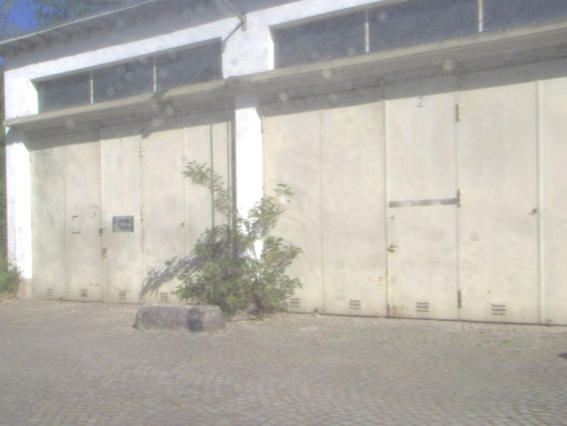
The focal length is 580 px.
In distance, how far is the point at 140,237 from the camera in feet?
37.9

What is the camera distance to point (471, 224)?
8871mm

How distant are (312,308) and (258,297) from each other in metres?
0.96

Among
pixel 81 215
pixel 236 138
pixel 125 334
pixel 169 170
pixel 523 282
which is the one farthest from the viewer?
pixel 81 215

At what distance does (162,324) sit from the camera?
27.1 feet

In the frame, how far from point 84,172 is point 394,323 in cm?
717

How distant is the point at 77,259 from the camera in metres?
12.3

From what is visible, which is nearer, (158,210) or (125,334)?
(125,334)

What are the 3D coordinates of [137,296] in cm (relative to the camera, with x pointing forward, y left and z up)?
(1153, 297, -161)

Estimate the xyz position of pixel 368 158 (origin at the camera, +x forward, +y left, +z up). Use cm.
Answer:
(954, -133, 82)

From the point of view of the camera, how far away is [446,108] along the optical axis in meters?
9.09

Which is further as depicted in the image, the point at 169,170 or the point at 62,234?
the point at 62,234

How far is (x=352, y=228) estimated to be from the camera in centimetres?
963

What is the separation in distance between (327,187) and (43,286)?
23.1ft

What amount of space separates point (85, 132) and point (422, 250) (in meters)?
7.41

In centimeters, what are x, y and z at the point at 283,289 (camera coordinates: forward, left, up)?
(1000, 1, -126)

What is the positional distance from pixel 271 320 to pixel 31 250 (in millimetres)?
6673

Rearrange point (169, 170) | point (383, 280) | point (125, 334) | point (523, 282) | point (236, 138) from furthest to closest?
1. point (169, 170)
2. point (236, 138)
3. point (383, 280)
4. point (523, 282)
5. point (125, 334)

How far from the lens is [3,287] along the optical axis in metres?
13.1

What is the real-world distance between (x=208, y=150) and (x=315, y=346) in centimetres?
494

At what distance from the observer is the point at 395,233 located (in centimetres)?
934

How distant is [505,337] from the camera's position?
26.3ft

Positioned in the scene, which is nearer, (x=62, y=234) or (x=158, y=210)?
(x=158, y=210)
